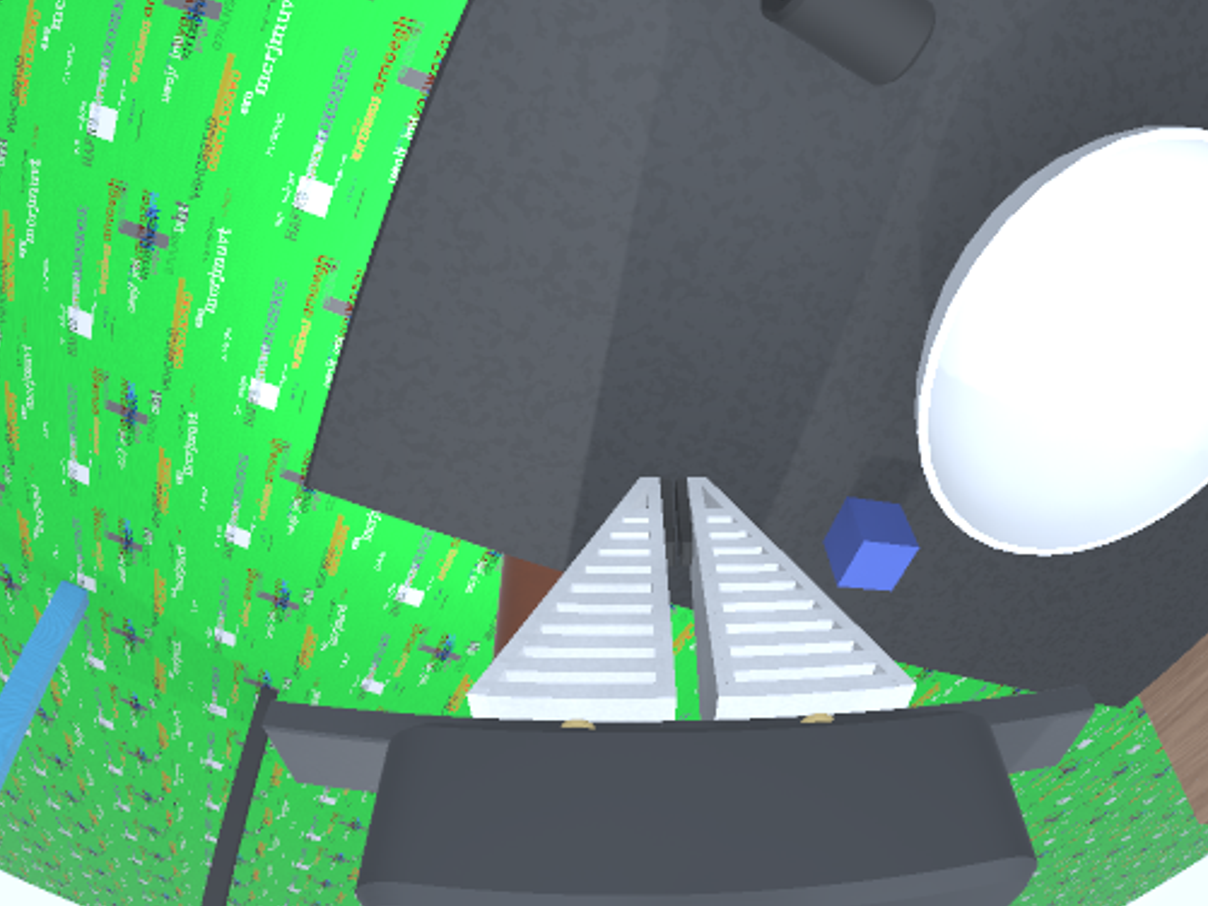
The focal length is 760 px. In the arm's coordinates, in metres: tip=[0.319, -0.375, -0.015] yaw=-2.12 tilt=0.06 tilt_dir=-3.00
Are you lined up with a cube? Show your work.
Cube: at (869, 545)
Where the gripper would land: (648, 312)
Error right in the image ≈ 0.081 m
Error up in the image ≈ -0.083 m
Image right, in the arm's axes = (cos(yaw), sin(yaw)) = (cos(-2.12), sin(-2.12)) = (-0.522, -0.853)
Image up, in the arm's axes = (-sin(yaw), cos(yaw)) = (0.853, -0.522)
Move = error right × image right + error up × image up = 0.081 × (-0.522, -0.853) + (-0.083) × (0.853, -0.522) = (-0.113, -0.026) m
Goal = tip + move = (0.319, -0.375) + (-0.113, -0.026) = (0.206, -0.401) m
Length of the move = √((-0.113)² + (-0.026)²) = 0.116 m
Lined up (within 0.02 m)? 0.116 ≥ 0.02, so no
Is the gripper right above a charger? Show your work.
Charger: at (840, 3)
Where the gripper would land: (648, 312)
Error right in the image ≈ 0.040 m
Error up in the image ≈ 0.099 m
Image right, in the arm's axes = (cos(yaw), sin(yaw)) = (cos(-2.12), sin(-2.12)) = (-0.522, -0.853)
Image up, in the arm's axes = (-sin(yaw), cos(yaw)) = (0.853, -0.522)
Move = error right × image right + error up × image up = 0.040 × (-0.522, -0.853) + 0.099 × (0.853, -0.522) = (0.064, -0.086) m
Goal = tip + move = (0.319, -0.375) + (0.064, -0.086) = (0.383, -0.461) m
Length of the move = √(0.064² + (-0.086)²) = 0.107 m
Lined up (within 0.02 m)? 0.107 ≥ 0.02, so no
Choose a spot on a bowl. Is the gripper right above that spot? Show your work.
Bowl: at (1110, 338)
Where the gripper would land: (648, 312)
Error right in the image ≈ 0.173 m
Error up in the image ≈ -0.007 m
Image right, in the arm's axes = (cos(yaw), sin(yaw)) = (cos(-2.12), sin(-2.12)) = (-0.522, -0.853)
Image up, in the arm's axes = (-sin(yaw), cos(yaw)) = (0.853, -0.522)
Move = error right × image right + error up × image up = 0.173 × (-0.522, -0.853) + (-0.007) × (0.853, -0.522) = (-0.096, -0.144) m
Goal = tip + move = (0.319, -0.375) + (-0.096, -0.144) = (0.223, -0.519) m
Length of the move = √((-0.096)² + (-0.144)²) = 0.173 m
Lined up (within 0.02 m)? 0.173 ≥ 0.02, so no
